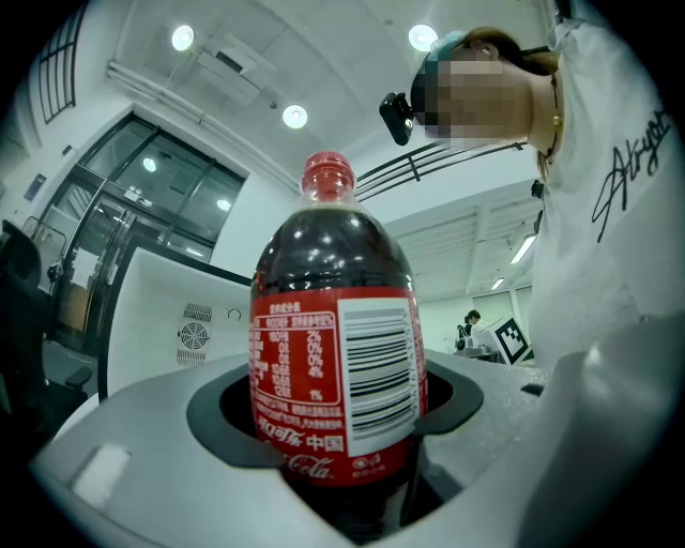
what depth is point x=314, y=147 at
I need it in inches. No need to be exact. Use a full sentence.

From the viewpoint of this photo, point x=314, y=147 is 142 in away.

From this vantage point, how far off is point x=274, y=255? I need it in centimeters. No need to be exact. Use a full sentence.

From where the picture was taken, point x=274, y=255 is about 7 cm away.

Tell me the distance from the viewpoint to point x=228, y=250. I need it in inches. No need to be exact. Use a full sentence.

Seen from the camera, point x=228, y=250 lies at a depth of 112 in.

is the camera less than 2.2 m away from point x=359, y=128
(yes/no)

No.

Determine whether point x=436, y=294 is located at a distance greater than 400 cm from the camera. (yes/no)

Yes.

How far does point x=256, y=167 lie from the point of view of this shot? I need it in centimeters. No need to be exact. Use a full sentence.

Along the camera's viewing axis, point x=256, y=167 is 345 cm out.

